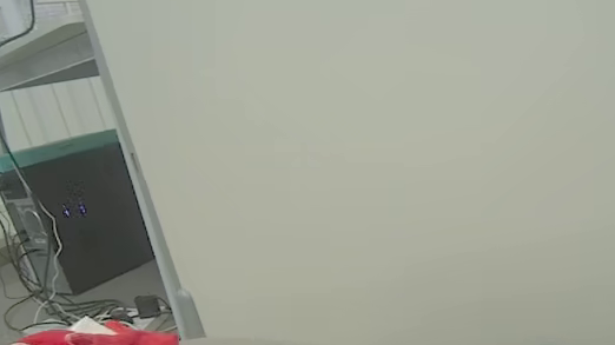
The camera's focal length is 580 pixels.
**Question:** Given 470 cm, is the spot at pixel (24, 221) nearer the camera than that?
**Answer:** Yes

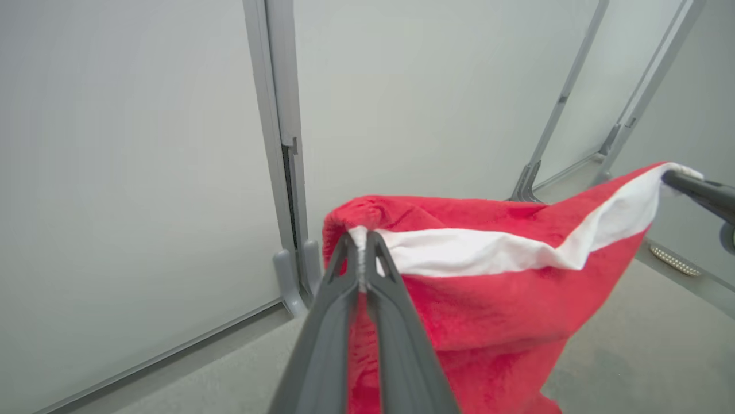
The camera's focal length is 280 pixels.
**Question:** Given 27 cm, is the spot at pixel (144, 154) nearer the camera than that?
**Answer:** No

